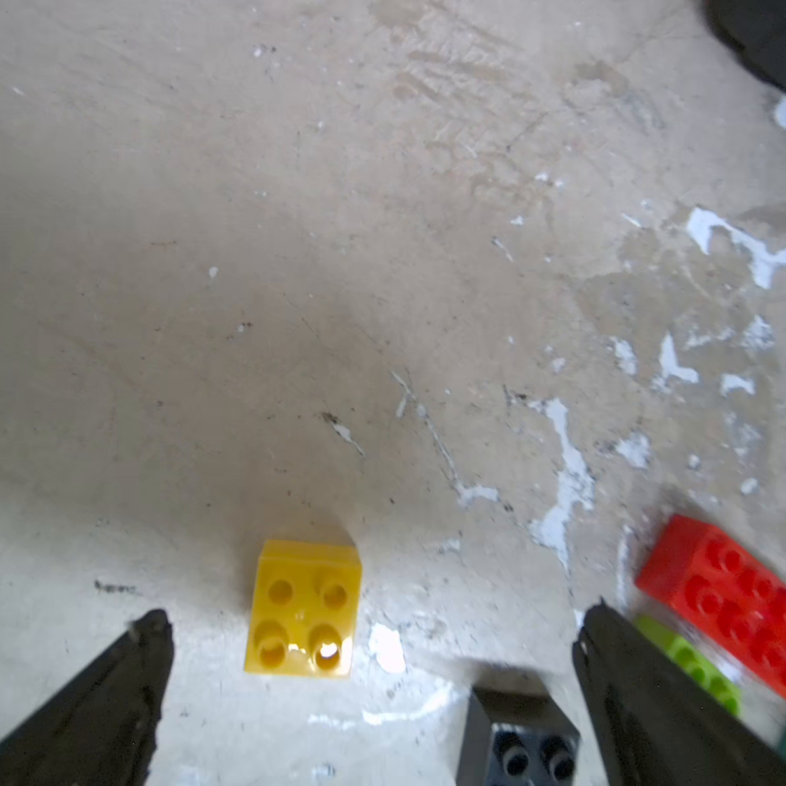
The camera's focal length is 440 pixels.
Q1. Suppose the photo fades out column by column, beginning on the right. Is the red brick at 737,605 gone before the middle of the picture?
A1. yes

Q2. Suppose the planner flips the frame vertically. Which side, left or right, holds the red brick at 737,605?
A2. right

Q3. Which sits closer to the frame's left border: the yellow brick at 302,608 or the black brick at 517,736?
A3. the yellow brick

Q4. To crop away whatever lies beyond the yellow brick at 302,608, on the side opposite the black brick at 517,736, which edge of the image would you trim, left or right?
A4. left

